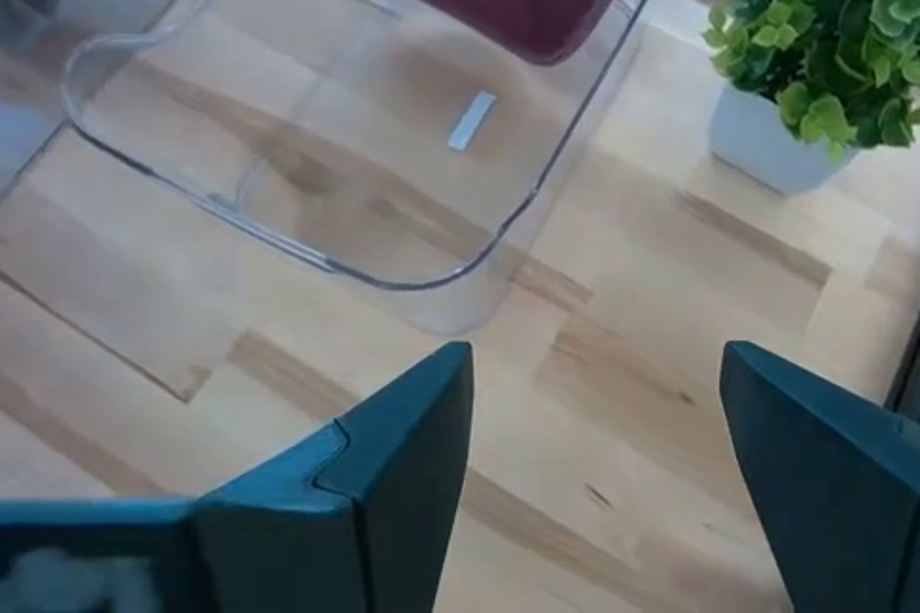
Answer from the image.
The up/down move of the end effector in its own frame that lines it up with the green leafy potted plant is six centimetres up.
Lining my fingers up with the green leafy potted plant takes a sideways move of ten centimetres right.
The camera depth at the green leafy potted plant is twenty-four centimetres.
